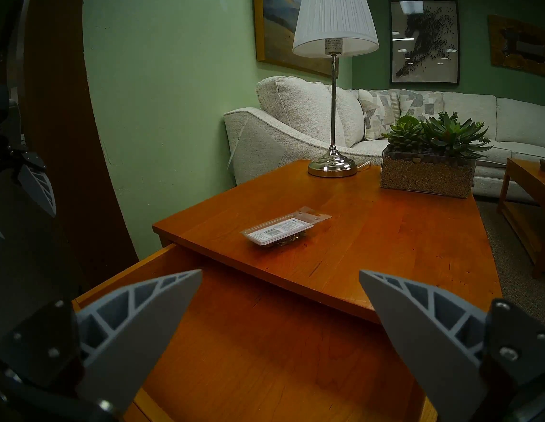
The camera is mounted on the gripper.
The camera is separated from the surface at (253, 404) by 24 cm.
The scene depth at the surface at (388, 63) is 247 cm.
The distance from the camera to the surface at (363, 259) is 31 cm.
